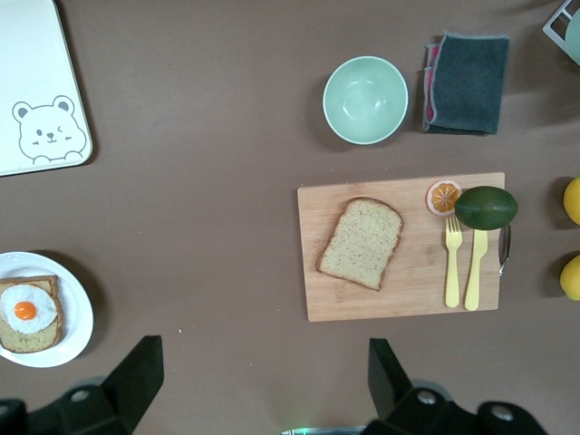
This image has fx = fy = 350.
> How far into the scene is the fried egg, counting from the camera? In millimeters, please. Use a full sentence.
The fried egg lies at roughly 589 millimeters from the camera.
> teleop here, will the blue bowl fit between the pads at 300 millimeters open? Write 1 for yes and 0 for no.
1
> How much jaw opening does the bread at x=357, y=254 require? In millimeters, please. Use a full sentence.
The estimated width of the bread at x=357, y=254 is 109 millimeters.
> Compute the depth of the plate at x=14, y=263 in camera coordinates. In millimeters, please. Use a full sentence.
As far as I can tell, the plate at x=14, y=263 is 598 millimeters from the camera.
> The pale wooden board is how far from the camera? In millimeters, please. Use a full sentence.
In this image, the depth of the pale wooden board is roughly 591 millimeters.
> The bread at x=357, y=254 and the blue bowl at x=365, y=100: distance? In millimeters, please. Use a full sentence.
The vector from the bread at x=357, y=254 to the blue bowl at x=365, y=100 has a length of 244 millimeters.
